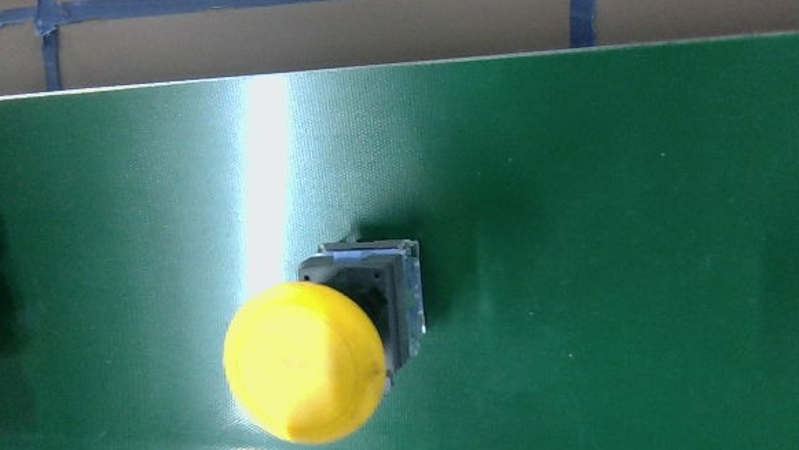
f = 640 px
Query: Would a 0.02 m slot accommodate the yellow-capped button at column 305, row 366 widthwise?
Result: No.
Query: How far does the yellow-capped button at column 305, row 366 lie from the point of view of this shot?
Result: Approximately 0.151 m.
